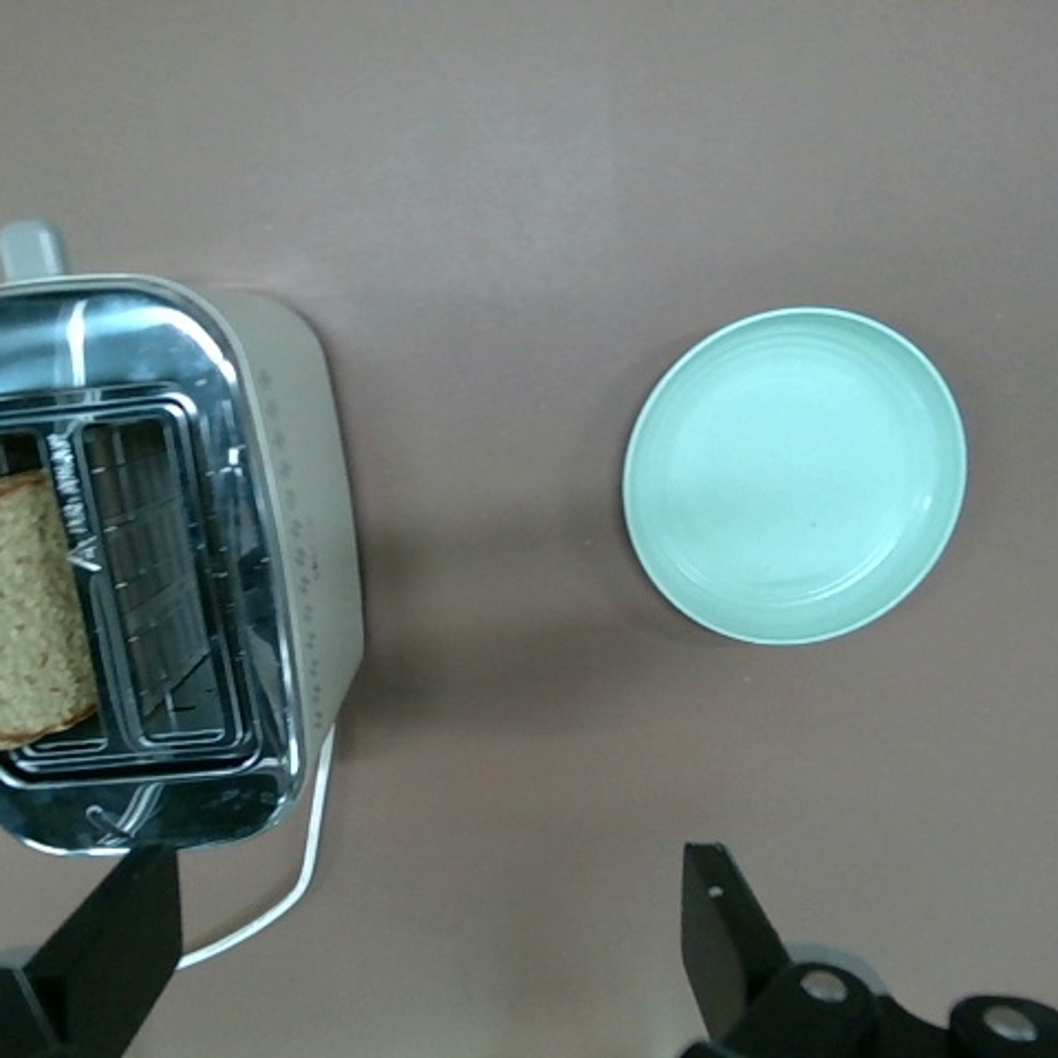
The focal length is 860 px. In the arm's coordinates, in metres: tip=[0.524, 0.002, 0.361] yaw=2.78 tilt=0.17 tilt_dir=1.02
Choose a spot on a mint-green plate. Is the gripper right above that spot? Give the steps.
Mint-green plate: pixel (792, 474)
Where the gripper would land: (489, 487)
Offset right in the picture ≈ 0.183 m
Offset up in the picture ≈ 0.006 m
Picture right, in the arm's axes = (cos(yaw), sin(yaw)) = (cos(2.78), sin(2.78)) = (-0.935, 0.354)
Picture up, in the arm's axes = (-sin(yaw), cos(yaw)) = (-0.354, -0.935)
Move = offset right * picture right + offset up * picture up = 0.183 * (-0.935, 0.354) + 0.006 * (-0.354, -0.935) = (-0.173, 0.059) m
New position = tip + move = (0.524, 0.002) + (-0.173, 0.059) = (0.351, 0.061) m
Distance to move = sqrt((-0.173)^2 + 0.059^2) = 0.183 m
Lined up (within 0.02 m)? 0.183 >= 0.02, so no
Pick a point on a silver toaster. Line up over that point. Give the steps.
Silver toaster: pixel (292, 508)
Where the gripper would land: (489, 487)
Offset right in the picture ≈ -0.083 m
Offset up in the picture ≈ 0.021 m (measured in the arm's xy plane; from this camera angle, the point appears below the landing spot)
Picture right, in the arm's axes = (cos(yaw), sin(yaw)) = (cos(2.78), sin(2.78)) = (-0.935, 0.354)
Picture up, in the arm's axes = (-sin(yaw), cos(yaw)) = (-0.354, -0.935)
Move = offset right * picture right + offset up * picture up = -0.083 * (-0.935, 0.354) + 0.021 * (-0.354, -0.935) = (0.070, -0.049) m
New position = tip + move = (0.524, 0.002) + (0.070, -0.049) = (0.594, -0.047) m
Distance to move = sqrt(0.070^2 + (-0.049)^2) = 0.085 m
Lined up before the move (within 0.02 m)? 0.085 >= 0.02, so no
